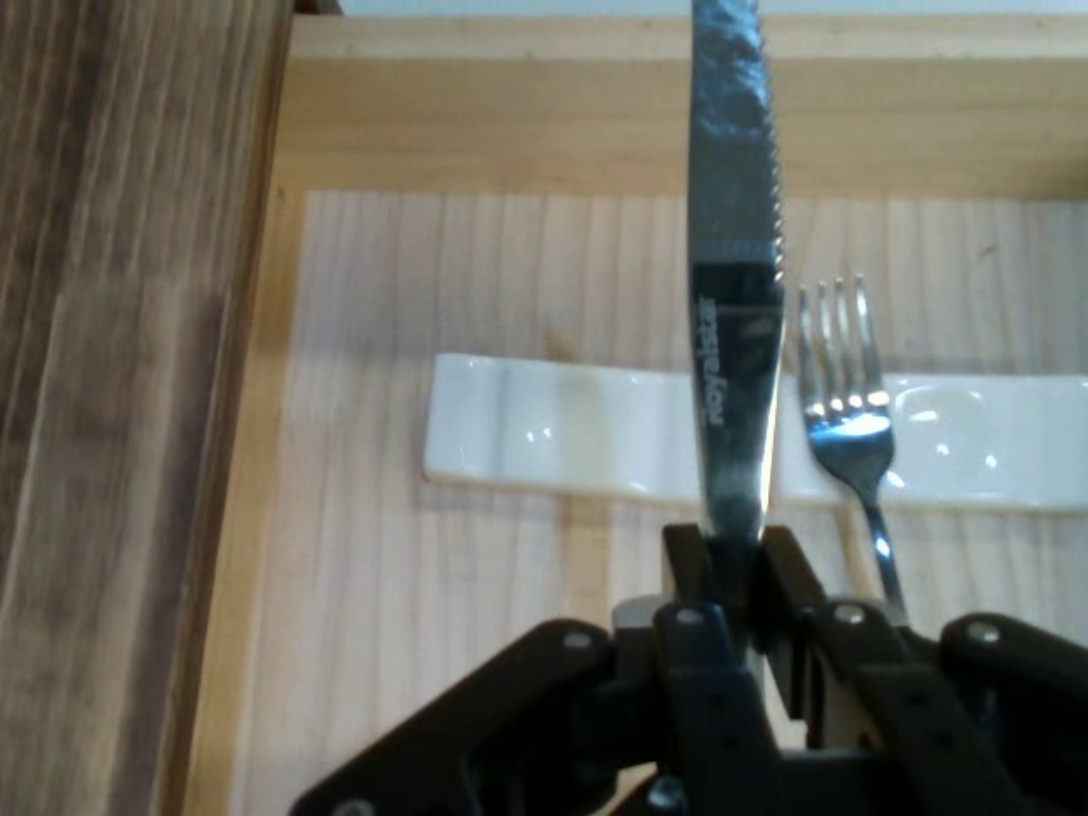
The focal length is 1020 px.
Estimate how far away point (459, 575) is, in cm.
36.2
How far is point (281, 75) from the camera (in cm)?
31.5
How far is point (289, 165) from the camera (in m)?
0.389
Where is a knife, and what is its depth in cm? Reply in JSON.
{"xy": [735, 211], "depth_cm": 16.3}
